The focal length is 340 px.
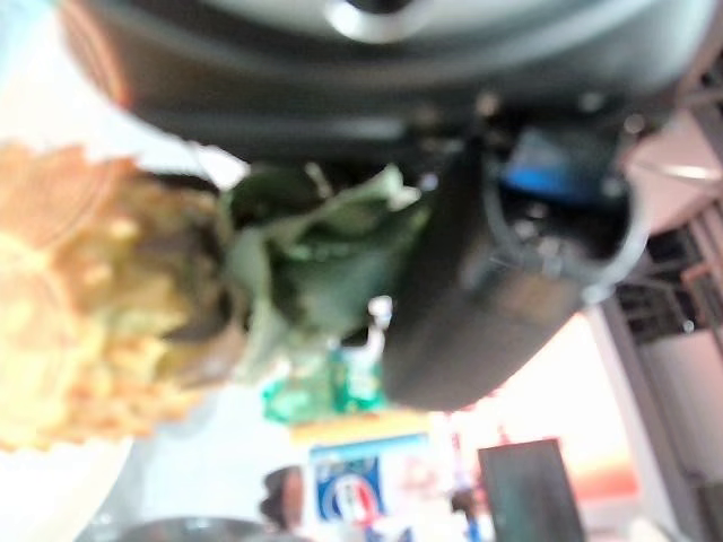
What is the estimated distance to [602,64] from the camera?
43mm

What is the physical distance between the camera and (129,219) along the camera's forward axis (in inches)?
3.13

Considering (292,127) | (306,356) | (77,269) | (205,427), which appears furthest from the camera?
(205,427)

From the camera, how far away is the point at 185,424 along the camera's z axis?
1.022 feet

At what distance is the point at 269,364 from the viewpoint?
10.0cm

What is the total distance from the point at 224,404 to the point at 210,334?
0.323 meters

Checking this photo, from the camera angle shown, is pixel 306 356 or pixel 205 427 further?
pixel 205 427

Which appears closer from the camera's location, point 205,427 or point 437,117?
point 437,117

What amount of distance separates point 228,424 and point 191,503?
81 mm

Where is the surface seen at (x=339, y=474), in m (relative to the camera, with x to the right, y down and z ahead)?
(-0.038, 0.189, 0.338)

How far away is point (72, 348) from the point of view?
7.9cm

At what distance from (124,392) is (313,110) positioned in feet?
0.288

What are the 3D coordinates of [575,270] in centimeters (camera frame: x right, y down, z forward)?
(2.6, -0.2, 4.5)

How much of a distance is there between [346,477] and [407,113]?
0.359 m

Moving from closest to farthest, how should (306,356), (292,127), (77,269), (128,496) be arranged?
(292,127) < (77,269) < (306,356) < (128,496)

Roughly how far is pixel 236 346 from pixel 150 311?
0.075 feet

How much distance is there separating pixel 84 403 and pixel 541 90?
11.8 cm

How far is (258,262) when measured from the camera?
92 mm

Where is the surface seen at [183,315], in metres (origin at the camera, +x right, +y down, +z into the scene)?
(-0.049, 0.008, 0.086)

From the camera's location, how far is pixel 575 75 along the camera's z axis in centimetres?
4.4

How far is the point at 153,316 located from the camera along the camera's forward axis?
8.1cm

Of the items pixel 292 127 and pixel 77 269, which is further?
pixel 77 269

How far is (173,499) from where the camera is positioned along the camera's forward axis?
0.280m
